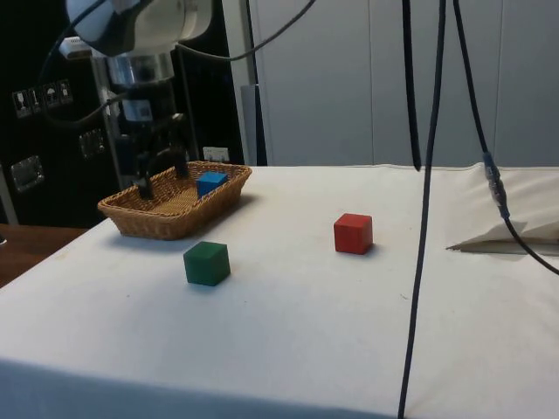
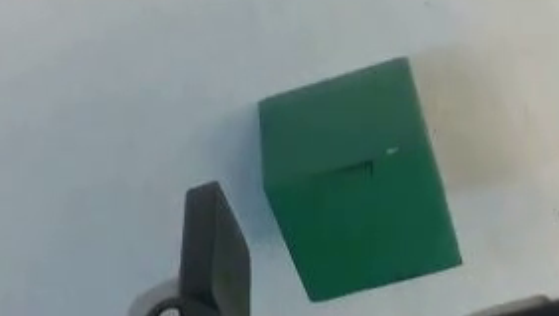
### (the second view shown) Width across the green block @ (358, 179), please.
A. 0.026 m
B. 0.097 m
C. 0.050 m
C

